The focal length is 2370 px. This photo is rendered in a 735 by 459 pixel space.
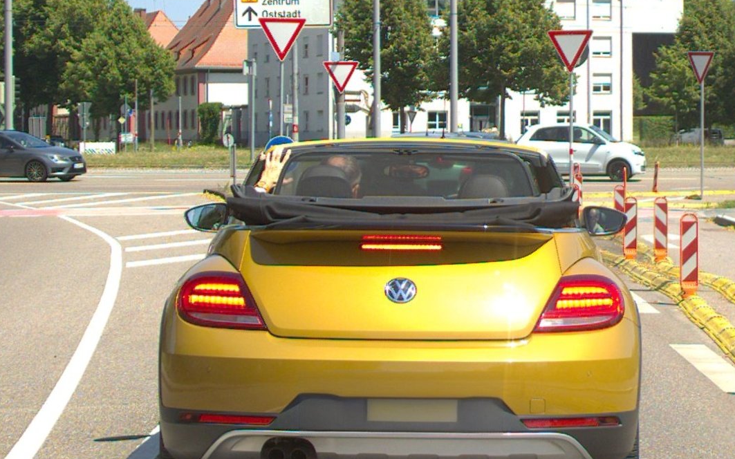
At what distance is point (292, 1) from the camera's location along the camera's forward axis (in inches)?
1752

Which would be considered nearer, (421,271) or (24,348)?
(421,271)

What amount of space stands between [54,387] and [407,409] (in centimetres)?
612

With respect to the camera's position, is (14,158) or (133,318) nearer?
(133,318)

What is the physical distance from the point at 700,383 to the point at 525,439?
6029 mm

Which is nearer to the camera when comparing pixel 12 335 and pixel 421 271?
pixel 421 271

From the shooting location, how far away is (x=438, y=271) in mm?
8307

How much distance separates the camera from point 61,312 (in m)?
19.5

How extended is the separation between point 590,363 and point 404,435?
69cm

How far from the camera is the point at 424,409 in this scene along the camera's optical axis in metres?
8.08

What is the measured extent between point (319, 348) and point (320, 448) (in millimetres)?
350

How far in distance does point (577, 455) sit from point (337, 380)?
0.86 m

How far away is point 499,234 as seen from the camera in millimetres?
8507

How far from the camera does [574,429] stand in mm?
8066

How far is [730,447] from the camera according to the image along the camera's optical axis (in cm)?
1113

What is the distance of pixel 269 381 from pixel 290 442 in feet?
0.76

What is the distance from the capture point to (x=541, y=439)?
317 inches

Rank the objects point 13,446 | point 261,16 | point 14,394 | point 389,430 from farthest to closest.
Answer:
point 261,16 → point 14,394 → point 13,446 → point 389,430

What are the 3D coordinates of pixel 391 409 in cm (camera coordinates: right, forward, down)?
(8, 814, 61)

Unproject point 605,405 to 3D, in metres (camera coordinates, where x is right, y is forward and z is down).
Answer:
(0.84, 8.38, 0.62)

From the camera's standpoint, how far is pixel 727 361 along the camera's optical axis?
15.3m

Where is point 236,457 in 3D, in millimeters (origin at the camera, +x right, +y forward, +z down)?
(-447, 8146, 775)

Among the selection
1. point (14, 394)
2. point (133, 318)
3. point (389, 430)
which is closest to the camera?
point (389, 430)
